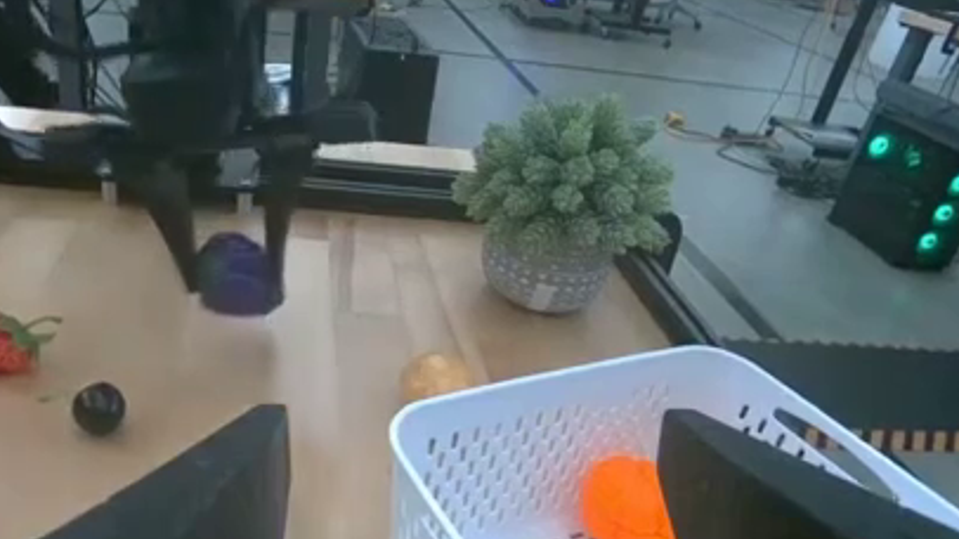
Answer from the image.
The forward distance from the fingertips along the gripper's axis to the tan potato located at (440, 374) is 0.29 metres.
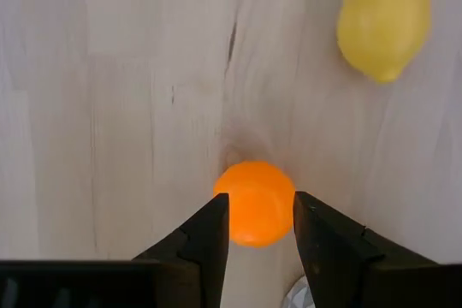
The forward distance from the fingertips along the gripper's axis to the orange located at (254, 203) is 0.04 metres.
